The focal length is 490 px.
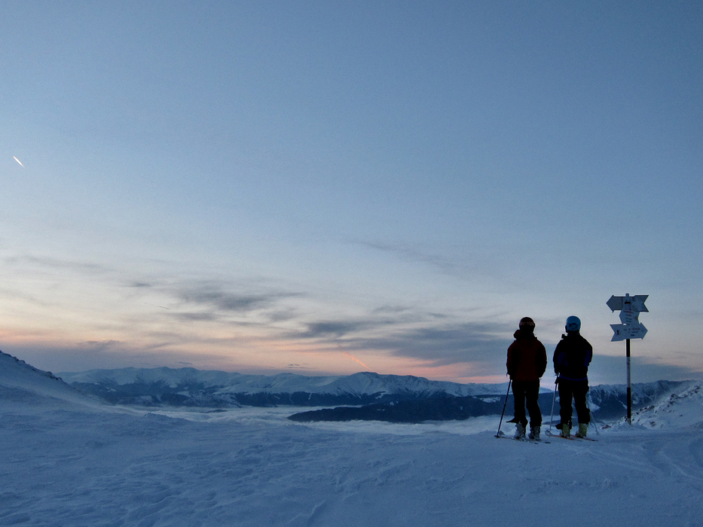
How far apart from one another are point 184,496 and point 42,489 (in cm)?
186

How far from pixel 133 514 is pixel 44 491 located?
1.62 meters

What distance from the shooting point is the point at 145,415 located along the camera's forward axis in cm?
1121

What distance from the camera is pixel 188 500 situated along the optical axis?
5.65m

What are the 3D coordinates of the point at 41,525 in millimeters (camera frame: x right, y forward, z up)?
(-3088, 4862, -2610)

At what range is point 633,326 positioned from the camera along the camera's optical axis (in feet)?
51.3

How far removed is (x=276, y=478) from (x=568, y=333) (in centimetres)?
696

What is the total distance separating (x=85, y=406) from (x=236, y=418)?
6.43 metres

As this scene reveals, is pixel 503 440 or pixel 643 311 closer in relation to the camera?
pixel 503 440

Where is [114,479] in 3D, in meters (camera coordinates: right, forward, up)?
(-3.15, 6.50, -2.87)

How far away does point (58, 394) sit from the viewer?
19.4 m

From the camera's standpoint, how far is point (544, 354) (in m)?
9.96

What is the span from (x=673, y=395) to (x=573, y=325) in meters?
15.2

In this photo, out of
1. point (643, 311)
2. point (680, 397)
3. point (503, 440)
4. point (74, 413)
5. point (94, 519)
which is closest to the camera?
point (94, 519)

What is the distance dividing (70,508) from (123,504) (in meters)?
0.53

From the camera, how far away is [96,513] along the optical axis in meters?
5.23

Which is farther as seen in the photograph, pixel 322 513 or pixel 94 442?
pixel 94 442

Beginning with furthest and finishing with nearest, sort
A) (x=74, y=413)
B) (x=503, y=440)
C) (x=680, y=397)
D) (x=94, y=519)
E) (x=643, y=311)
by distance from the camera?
(x=680, y=397) → (x=643, y=311) → (x=74, y=413) → (x=503, y=440) → (x=94, y=519)

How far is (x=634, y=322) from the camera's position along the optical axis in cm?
1567

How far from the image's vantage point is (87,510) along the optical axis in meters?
5.33

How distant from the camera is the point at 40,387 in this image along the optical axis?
67.4 feet

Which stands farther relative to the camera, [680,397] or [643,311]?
[680,397]

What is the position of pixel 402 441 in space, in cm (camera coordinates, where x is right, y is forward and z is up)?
(97, 916, -335)
